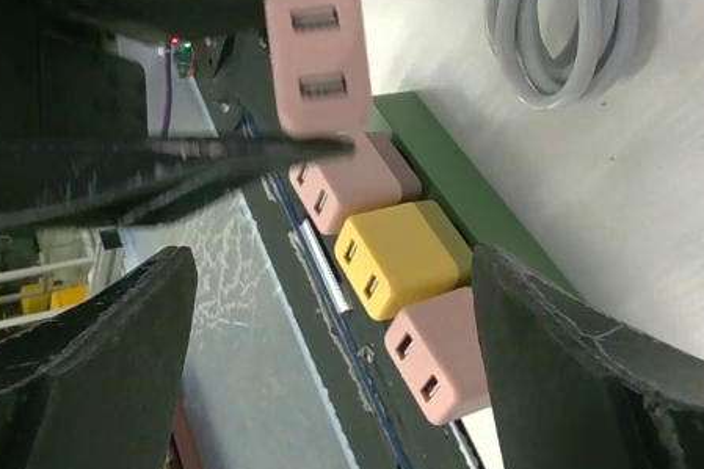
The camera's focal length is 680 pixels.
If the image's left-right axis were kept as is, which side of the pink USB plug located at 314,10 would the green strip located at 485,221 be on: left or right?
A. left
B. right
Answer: B
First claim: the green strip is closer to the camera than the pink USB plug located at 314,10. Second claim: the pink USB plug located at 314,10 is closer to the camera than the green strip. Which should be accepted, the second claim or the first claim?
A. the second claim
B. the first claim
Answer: A
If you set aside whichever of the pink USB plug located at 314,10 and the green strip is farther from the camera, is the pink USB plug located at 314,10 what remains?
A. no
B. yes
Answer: B
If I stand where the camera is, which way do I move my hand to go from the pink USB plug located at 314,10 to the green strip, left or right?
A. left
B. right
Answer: B
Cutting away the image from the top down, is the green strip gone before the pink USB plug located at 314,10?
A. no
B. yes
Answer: A
